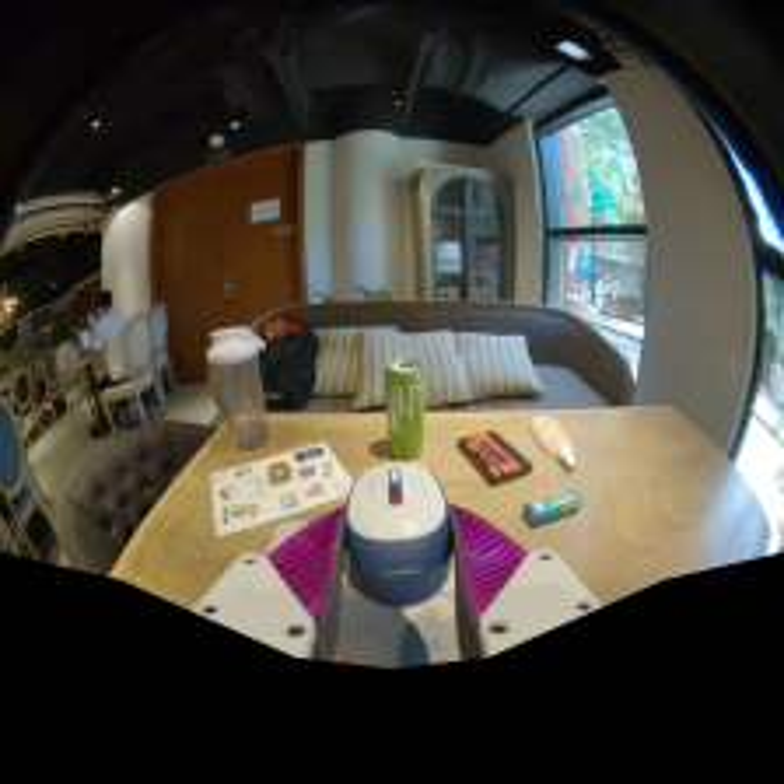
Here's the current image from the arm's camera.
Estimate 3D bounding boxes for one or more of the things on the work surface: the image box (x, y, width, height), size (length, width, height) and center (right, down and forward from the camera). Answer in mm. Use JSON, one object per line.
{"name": "teal battery", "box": [522, 494, 59, 34], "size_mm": [90, 27, 22], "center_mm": [215, 158, 348]}

